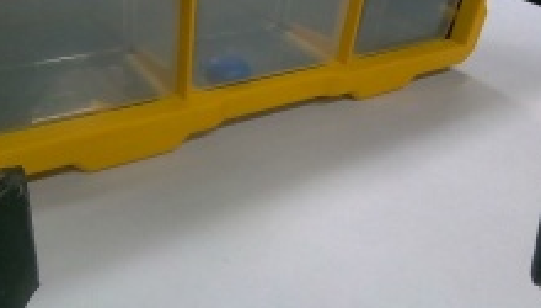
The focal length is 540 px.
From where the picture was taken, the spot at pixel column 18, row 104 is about 233 mm away.
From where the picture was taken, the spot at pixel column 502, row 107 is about 394 mm away.
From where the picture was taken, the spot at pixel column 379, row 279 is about 230 mm away.
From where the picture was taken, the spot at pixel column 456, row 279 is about 237 mm away.
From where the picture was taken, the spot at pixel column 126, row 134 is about 260 mm away.
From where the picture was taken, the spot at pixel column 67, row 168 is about 258 mm away.
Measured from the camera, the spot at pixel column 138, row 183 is 258 mm away.
